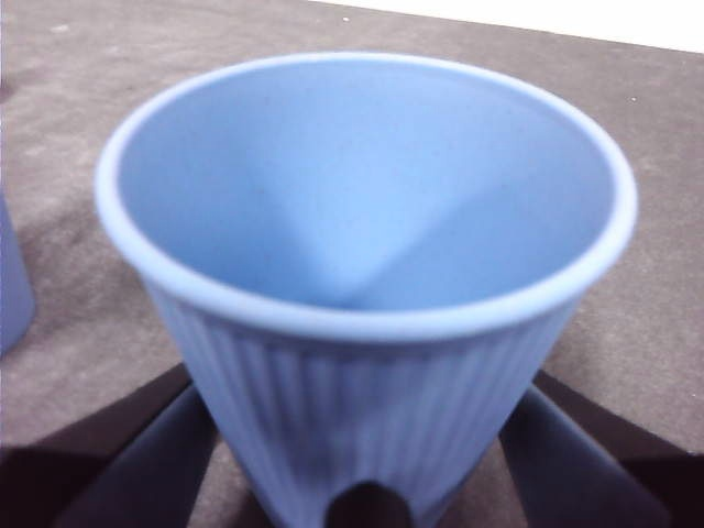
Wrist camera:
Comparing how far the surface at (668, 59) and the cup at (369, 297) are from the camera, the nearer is the cup at (369, 297).
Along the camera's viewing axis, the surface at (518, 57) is 16.5 inches out.
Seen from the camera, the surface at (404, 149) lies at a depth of 4.4 inches.
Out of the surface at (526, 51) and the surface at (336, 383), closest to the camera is the surface at (336, 383).
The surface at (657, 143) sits 12.3 inches from the camera.
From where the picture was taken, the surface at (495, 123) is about 3.9 inches away.
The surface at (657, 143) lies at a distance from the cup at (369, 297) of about 10.7 inches.
